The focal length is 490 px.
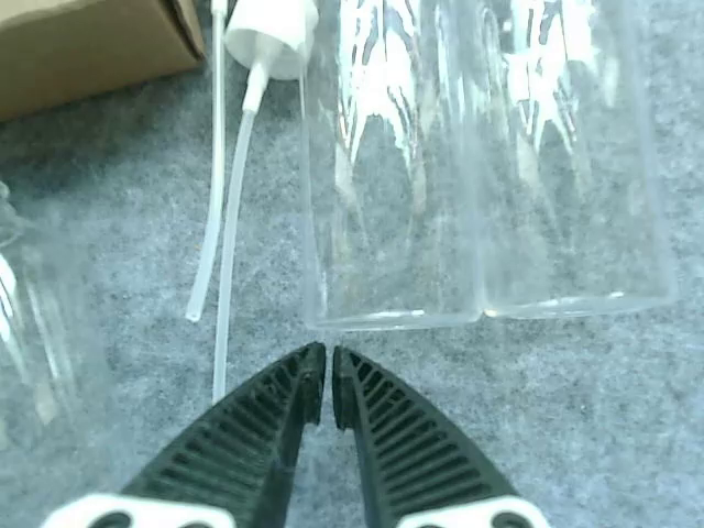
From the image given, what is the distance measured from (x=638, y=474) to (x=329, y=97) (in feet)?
0.44

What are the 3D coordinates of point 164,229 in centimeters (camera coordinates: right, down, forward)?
(-5.8, -1.0, 14.3)

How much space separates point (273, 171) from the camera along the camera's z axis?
0.476ft

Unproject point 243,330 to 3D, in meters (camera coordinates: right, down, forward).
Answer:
(-0.034, 0.018, 0.138)

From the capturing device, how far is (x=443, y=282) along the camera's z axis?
0.14 m

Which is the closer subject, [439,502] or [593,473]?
[439,502]

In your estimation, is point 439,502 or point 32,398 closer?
point 439,502

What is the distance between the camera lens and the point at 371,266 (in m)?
0.14

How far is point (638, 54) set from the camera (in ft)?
0.49

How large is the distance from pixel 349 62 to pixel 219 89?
4.0cm

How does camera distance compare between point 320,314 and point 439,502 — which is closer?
point 439,502

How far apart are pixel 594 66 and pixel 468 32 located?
3.9cm

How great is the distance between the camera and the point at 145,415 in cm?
13.6

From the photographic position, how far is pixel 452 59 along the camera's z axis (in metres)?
0.15

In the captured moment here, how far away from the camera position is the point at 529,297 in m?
0.14

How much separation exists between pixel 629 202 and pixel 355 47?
92 mm

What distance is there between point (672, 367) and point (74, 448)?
0.536 feet

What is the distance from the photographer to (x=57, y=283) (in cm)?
14.1

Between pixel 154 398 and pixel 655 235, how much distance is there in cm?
14.6

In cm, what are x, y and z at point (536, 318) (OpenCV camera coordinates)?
(4.7, 1.5, 13.7)

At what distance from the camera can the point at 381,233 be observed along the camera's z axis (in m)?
0.14
